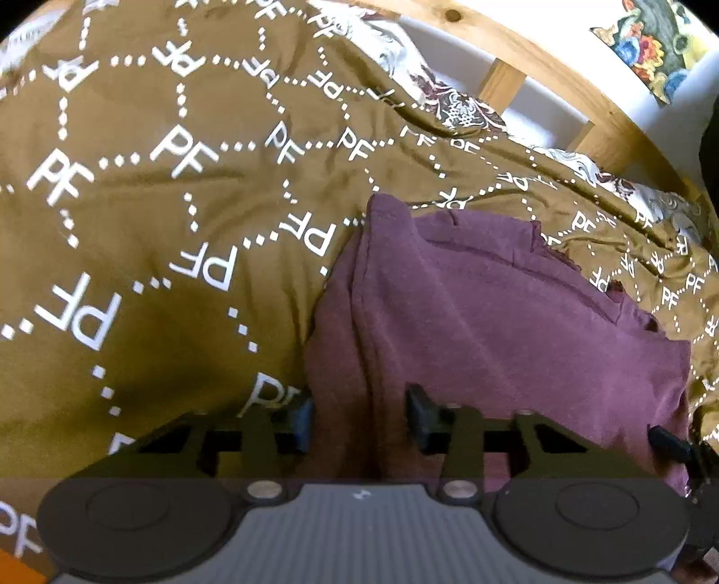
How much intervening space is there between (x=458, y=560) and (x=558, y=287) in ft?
0.840

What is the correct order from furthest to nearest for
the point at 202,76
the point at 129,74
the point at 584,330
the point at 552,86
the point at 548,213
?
the point at 552,86 > the point at 548,213 > the point at 584,330 > the point at 202,76 > the point at 129,74

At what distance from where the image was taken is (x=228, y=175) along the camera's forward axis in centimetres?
17.3

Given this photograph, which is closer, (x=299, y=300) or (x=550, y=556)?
(x=550, y=556)

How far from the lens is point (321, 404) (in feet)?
0.474

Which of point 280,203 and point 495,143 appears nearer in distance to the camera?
point 280,203

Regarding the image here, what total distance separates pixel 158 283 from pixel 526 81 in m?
0.501

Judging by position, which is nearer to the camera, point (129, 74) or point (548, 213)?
point (129, 74)

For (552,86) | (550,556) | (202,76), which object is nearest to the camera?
(550,556)

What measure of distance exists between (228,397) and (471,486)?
117mm

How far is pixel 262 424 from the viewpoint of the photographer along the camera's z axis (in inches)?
3.47

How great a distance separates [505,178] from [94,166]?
31.3 cm

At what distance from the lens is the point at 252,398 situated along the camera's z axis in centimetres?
14.7

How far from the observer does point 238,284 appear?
6.34 inches

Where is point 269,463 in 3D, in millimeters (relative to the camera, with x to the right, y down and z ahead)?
(-22, 35, 70)

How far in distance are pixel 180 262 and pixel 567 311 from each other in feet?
0.864

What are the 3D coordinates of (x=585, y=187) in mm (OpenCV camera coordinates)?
(260, -146, 306)

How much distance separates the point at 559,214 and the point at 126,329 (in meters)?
0.358

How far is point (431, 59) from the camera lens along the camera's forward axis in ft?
1.147

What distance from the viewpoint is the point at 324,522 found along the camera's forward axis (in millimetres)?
50

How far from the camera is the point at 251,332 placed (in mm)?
158

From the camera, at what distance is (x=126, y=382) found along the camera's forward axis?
0.109 metres

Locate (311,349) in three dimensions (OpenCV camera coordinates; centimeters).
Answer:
(-2.6, 1.9, 16.5)
